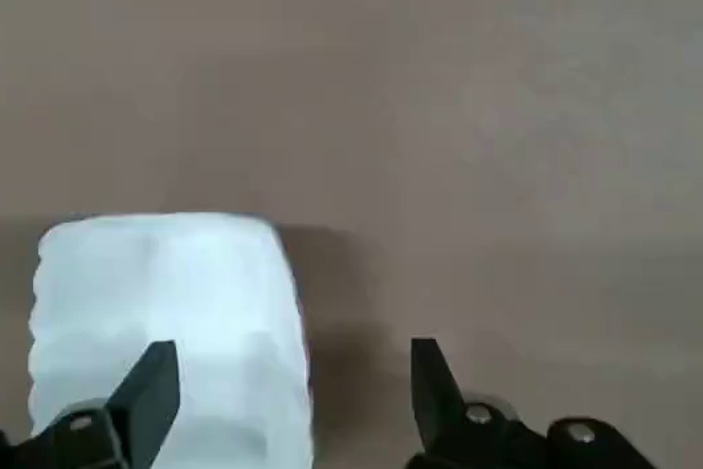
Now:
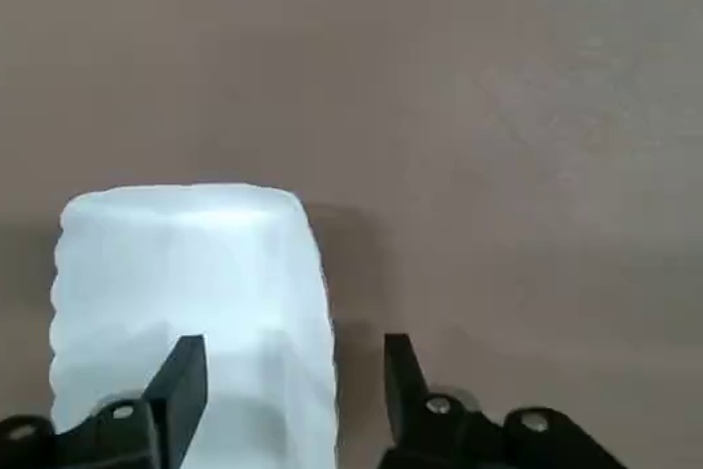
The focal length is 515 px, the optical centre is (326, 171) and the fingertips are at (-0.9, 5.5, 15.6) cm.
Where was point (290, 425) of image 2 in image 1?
[270, 426]
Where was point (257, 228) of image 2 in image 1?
[232, 250]
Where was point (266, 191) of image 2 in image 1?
[242, 220]
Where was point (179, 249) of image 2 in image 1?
[155, 266]
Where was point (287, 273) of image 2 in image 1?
[262, 288]
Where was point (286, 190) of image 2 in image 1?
[262, 217]
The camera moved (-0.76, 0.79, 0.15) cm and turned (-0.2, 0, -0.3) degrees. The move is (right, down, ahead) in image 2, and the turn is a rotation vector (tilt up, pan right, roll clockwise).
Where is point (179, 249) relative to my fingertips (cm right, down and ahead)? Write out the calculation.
Same point in image 1: (155, 266)
Lens distortion: small
Corrected for the turn = (155, 266) rotated by (0.2, 0, 0.3) degrees = (155, 263)
Shift in x = 155 − 179 = -24 px
Pixels from centre = 155 − 326 = -171 px
Depth = (focal length × move right − pixels from centre × move ahead) ÷ shift = (515 × (-0.76) − (-171) × 0.15) ÷ (-24) = (-391.4 − (-25.65)) ÷ (-24) = -365.75 ÷ (-24) = 15.2 cm
Right of the camera = (x − centre x) × depth ÷ focal length = (179 − 326) × 15.2 ÷ 515 = -4.3 cm
Down from the camera = (y − centre y) × depth ÷ focal length = (249 − 171) × 15.2 ÷ 515 = 2.3 cm
Offset = (right, down, depth) − fingertips = (-4.3, 2.3, 15.2) − (-0.9, 5.5, 15.6) = (-3.4, -3.2, -0.4) cm
Between the fingers? no
